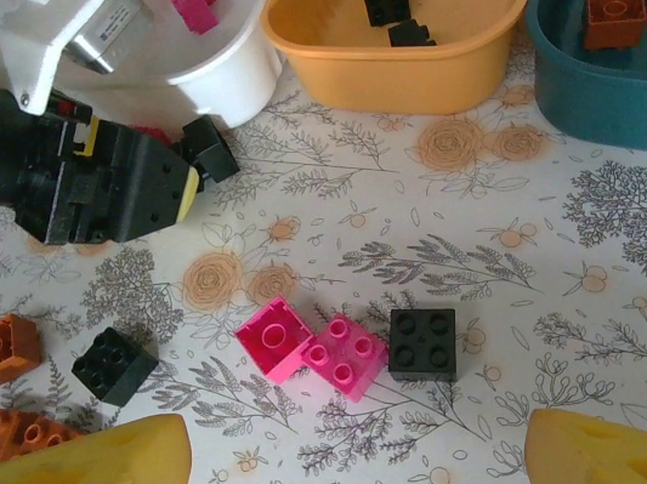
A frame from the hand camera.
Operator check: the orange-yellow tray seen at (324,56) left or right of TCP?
My answer: left.
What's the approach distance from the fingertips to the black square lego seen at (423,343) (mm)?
118 mm in the pointing direction.
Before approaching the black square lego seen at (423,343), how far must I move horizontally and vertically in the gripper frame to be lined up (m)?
You'd move 0.034 m right and 0.063 m down.
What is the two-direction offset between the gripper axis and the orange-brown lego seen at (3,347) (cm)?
It's 20.9 cm left and 9.7 cm down.
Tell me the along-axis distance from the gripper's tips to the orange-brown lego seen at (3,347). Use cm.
16.3 cm forward.
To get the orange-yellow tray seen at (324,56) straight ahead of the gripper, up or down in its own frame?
Move up.
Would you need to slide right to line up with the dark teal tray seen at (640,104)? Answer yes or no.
Yes
